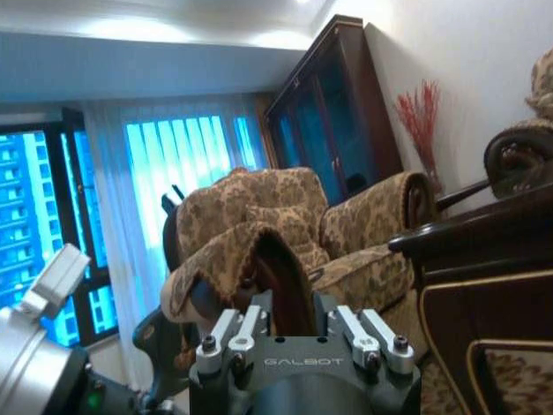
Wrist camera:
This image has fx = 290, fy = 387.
**Question:** From the camera, how far is the spot at (362, 199)?
[a] 4.98 meters [b] 2.78 meters [c] 1.55 meters
**Answer:** [c]

**Question:** I'd like to know which is nearer the camera: the spot at (151, 34) or the spot at (178, 309).
[a] the spot at (151, 34) [b] the spot at (178, 309)
**Answer:** [b]

**Question:** Any idea how far the spot at (362, 199) is from the spot at (151, 34)?
[a] 2.25 meters [b] 4.08 meters
**Answer:** [a]

**Question:** How far from the camera would you say the spot at (523, 278) is?
[a] 0.49 meters [b] 0.77 meters
**Answer:** [a]

**Question:** Tell me the distance from the camera to the spot at (511, 46).
[a] 0.57 meters [b] 2.02 meters [c] 0.87 meters [d] 1.33 meters
**Answer:** [b]

**Question:** distance from camera to the spot at (56, 56)?
[a] 2.42 meters [b] 5.28 meters [c] 1.11 meters
**Answer:** [a]

**Question:** What is the true 3D distance from the spot at (56, 56) to the spot at (511, 46)?
[a] 7.36 meters [b] 15.15 meters [c] 3.58 meters [d] 31.19 meters
**Answer:** [c]

